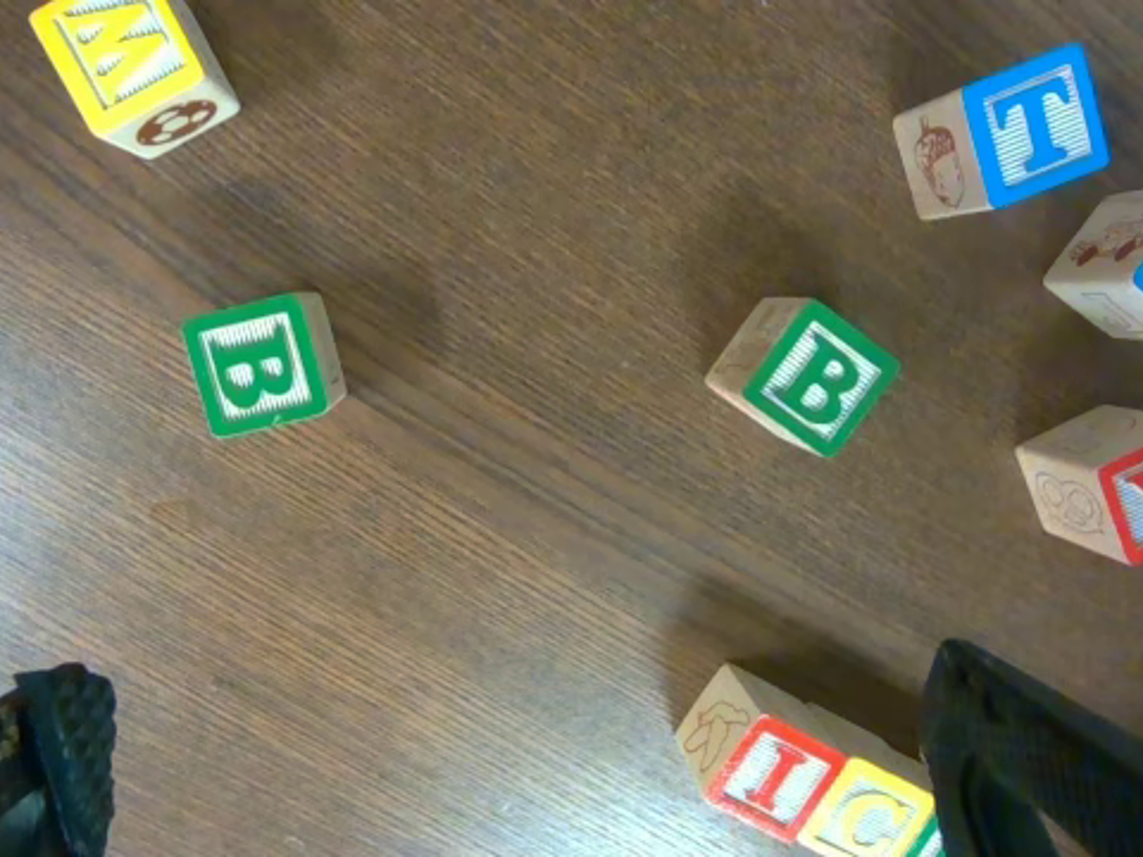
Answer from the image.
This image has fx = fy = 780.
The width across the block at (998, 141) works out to 1.2in.
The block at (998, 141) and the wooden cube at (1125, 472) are 3.6in apart.
